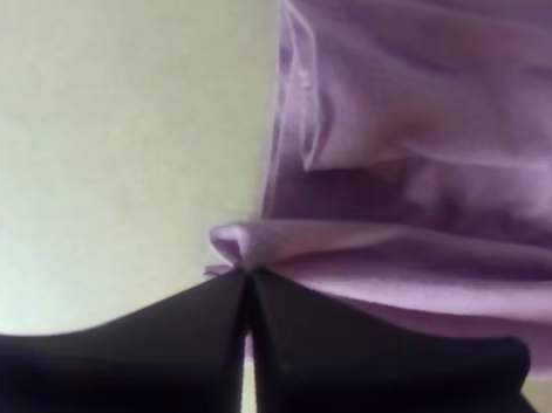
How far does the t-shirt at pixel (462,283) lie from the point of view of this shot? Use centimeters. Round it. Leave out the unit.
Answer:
14
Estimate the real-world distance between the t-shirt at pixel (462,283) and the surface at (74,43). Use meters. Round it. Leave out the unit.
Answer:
0.17
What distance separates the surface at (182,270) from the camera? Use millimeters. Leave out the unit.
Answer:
139
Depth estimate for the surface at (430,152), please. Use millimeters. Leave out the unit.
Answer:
131
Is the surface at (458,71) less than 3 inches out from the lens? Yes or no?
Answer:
no
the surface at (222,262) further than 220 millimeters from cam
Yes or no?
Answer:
no
